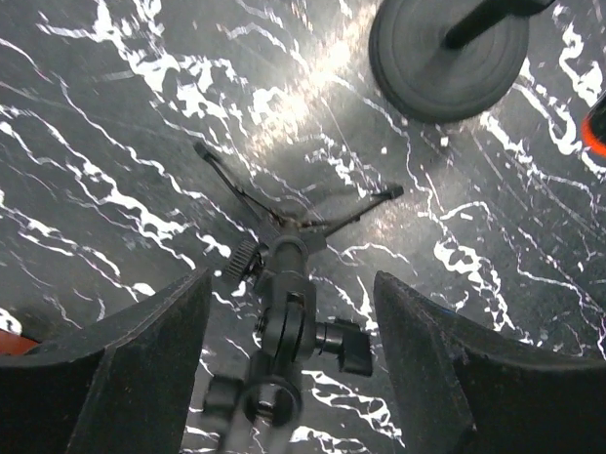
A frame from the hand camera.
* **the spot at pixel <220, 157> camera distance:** 30 centimeters
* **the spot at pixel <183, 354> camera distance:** 11 centimeters
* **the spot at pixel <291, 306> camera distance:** 16 centimeters
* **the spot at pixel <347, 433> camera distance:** 35 centimeters
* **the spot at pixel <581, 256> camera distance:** 33 centimeters
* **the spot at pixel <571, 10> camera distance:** 29 centimeters
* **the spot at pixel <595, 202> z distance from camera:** 32 centimeters
